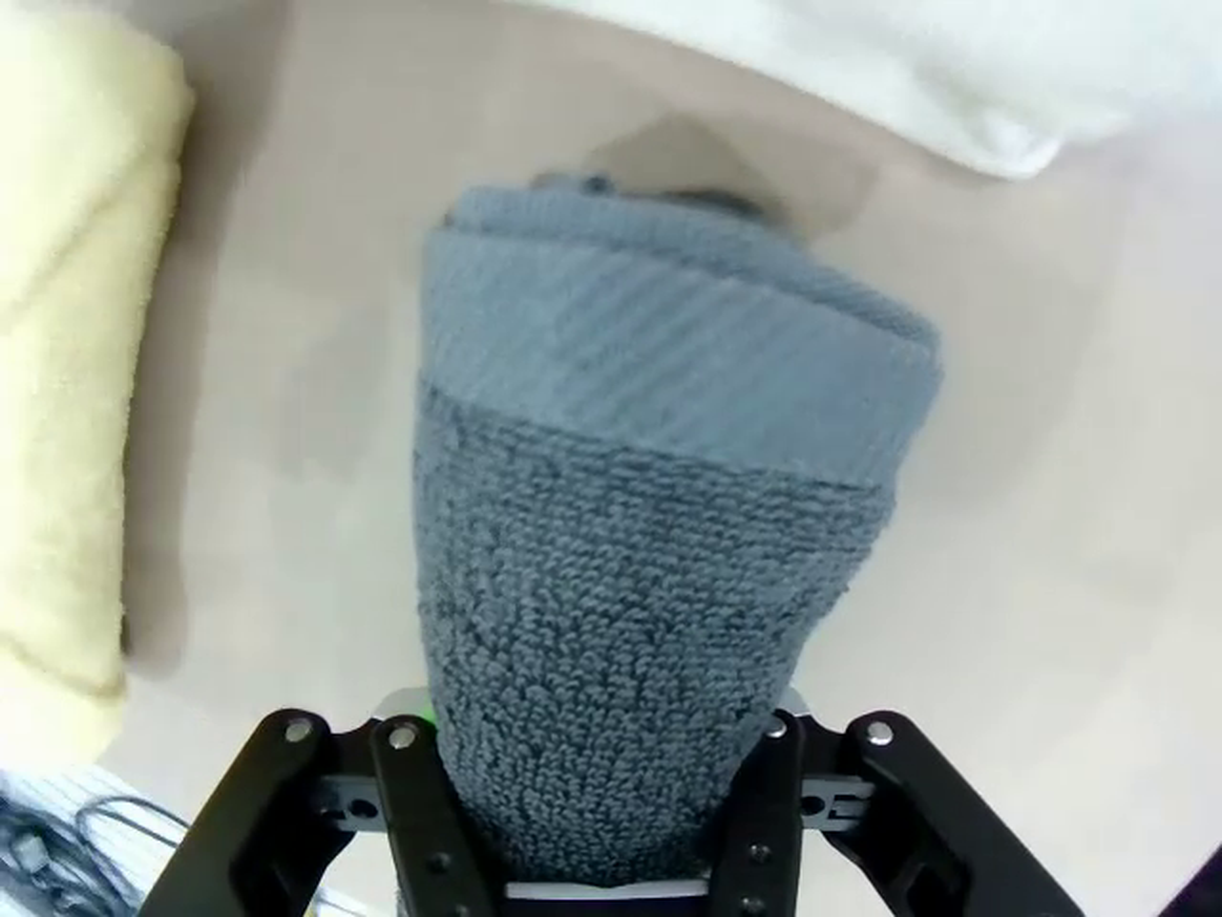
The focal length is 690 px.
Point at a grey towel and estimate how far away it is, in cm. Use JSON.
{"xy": [673, 411], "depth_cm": 7.8}
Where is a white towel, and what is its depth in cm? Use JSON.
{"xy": [990, 85], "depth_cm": 11.6}
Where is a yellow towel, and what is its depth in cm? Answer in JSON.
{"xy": [96, 96], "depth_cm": 10.2}
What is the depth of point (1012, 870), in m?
0.070
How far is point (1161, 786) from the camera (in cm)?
19.3
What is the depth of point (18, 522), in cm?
12.4
